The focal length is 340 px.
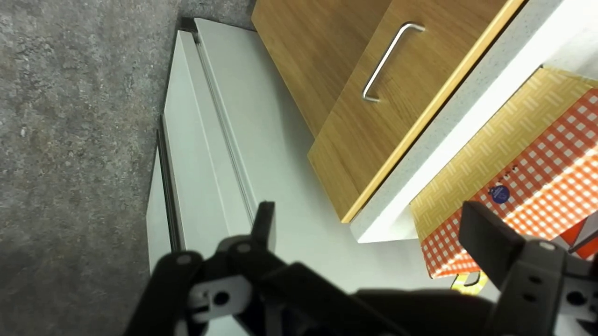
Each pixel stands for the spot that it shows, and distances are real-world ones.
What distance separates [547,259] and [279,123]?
70.4 cm

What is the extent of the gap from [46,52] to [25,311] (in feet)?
5.19

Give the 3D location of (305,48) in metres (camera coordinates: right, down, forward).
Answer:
(0.012, -0.252, 0.720)

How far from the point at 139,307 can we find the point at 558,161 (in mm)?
352

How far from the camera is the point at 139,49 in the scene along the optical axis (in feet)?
3.60

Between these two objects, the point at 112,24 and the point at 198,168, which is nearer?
the point at 198,168

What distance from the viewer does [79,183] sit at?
140.0 centimetres

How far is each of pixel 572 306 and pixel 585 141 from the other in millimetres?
243

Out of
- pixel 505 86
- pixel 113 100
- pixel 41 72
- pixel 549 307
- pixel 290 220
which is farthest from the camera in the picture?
pixel 113 100

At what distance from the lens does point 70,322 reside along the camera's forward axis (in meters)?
2.09

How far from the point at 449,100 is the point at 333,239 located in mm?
301

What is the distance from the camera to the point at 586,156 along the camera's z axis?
0.29m

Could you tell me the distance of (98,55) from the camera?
1077 millimetres

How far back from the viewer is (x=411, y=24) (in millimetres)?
391

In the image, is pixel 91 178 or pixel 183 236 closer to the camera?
pixel 183 236

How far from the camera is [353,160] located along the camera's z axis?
19.64 inches

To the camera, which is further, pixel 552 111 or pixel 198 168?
pixel 198 168

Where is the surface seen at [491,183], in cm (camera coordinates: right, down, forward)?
(20.1, 1.6, 36.0)

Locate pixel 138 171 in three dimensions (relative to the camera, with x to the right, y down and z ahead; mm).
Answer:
(-685, 14, 1454)

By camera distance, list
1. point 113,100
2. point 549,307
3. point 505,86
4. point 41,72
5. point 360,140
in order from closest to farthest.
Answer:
point 549,307 < point 505,86 < point 360,140 < point 41,72 < point 113,100

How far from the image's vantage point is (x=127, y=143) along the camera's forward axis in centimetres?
133.6

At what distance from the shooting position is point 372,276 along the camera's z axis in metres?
0.55

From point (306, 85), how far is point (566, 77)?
467mm
